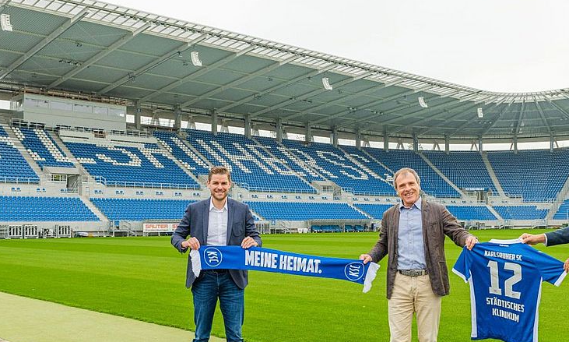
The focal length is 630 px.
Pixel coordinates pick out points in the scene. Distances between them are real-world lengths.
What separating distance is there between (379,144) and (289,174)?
20.0 metres

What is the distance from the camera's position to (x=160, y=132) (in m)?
58.0

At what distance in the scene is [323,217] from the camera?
55.7m

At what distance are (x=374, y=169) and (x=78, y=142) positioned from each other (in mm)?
31973

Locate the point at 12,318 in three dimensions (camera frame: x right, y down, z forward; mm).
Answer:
(-4242, 2295, 9526)

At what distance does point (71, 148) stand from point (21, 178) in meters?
7.45

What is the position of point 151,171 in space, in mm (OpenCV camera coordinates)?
(-10915, 71, 51005)

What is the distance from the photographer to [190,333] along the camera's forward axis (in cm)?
859

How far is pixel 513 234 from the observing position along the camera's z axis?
150ft

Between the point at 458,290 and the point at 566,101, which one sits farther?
the point at 566,101

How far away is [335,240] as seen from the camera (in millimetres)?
37013

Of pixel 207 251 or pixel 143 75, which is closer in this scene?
pixel 207 251

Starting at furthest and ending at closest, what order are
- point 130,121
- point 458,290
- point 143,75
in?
point 130,121 > point 143,75 > point 458,290

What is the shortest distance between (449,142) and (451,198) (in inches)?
476

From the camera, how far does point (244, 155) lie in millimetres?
59588

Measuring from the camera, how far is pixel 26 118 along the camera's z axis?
48.9m

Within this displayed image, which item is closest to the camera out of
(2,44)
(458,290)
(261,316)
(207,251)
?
(207,251)

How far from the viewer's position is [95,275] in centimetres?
1608

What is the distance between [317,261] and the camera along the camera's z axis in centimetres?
623

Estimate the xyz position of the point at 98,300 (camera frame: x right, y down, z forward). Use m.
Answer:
(-3.51, 2.44, 11.60)

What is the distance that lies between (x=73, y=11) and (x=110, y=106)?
19.5 meters

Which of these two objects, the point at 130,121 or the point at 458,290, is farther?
the point at 130,121

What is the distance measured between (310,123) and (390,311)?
62.9m
